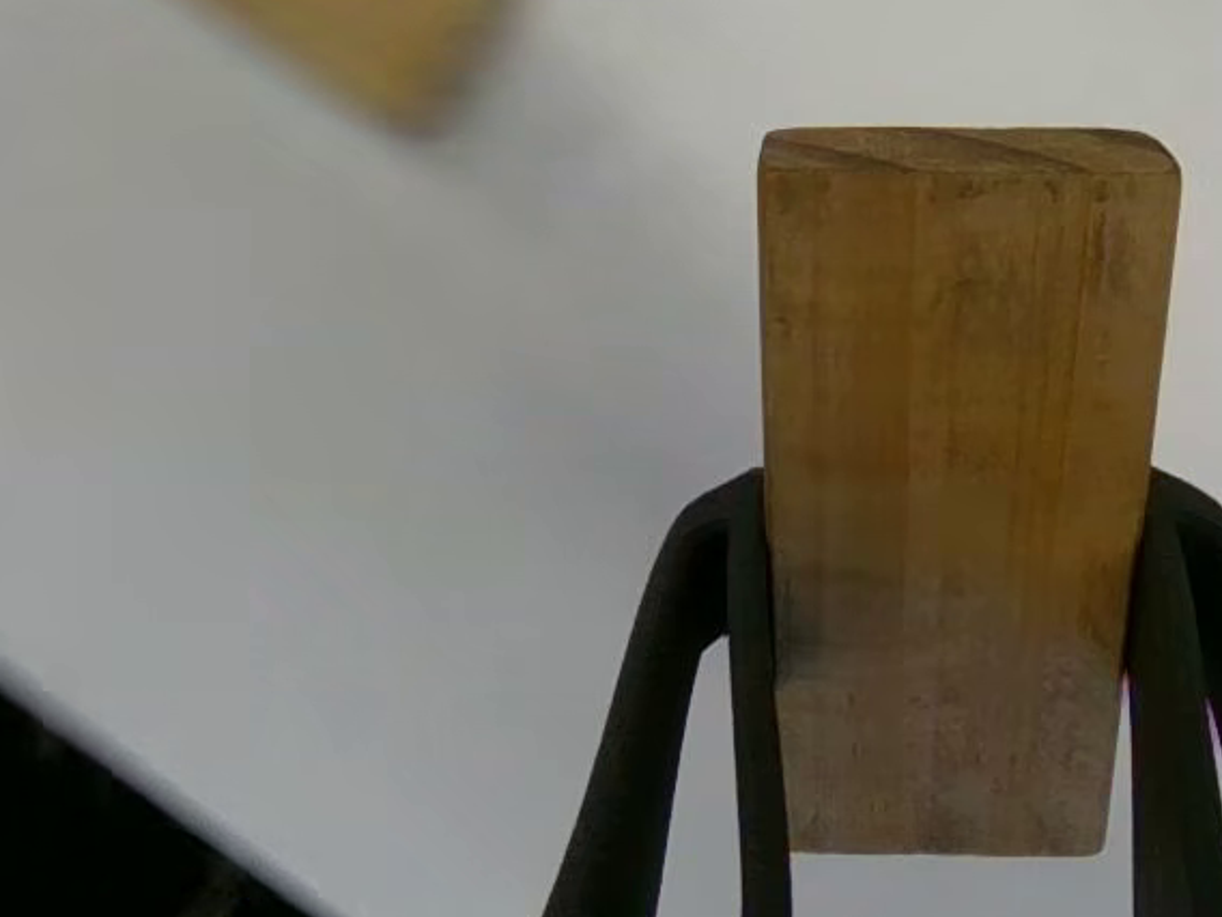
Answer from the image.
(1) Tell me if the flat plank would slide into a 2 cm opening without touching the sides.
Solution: no
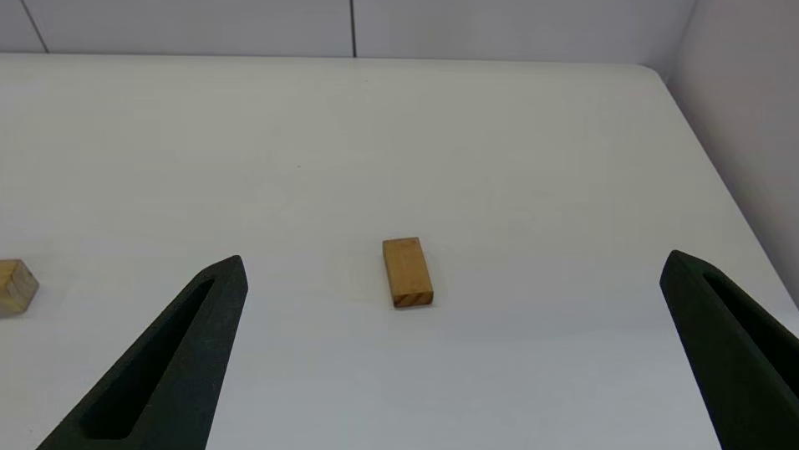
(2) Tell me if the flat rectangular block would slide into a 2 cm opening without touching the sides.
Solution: no
